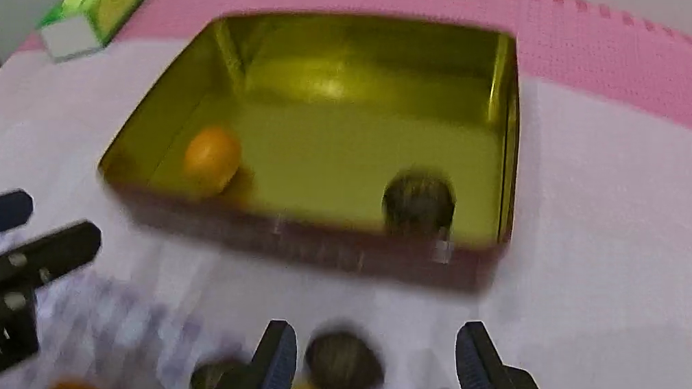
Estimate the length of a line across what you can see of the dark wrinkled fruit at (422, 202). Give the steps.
True span ~ 3.8 cm
Edge pixels: (382, 200), (454, 204)
Span in pixels = sqrt((454 - 382)**2 + (204 - 200)**2) = 72 px
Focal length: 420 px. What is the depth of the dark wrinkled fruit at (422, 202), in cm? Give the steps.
Distance from the camera = focal length * true span / span in pixels = 420 * 3.8 / 72 = 22.2 cm
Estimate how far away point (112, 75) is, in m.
0.356
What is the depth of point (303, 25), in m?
0.296
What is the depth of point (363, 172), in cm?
26.3
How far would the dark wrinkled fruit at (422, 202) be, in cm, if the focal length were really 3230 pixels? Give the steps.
Distance from the camera = focal length * true span / span in pixels = 3230 * 3.8 / 72 = 170.5 cm
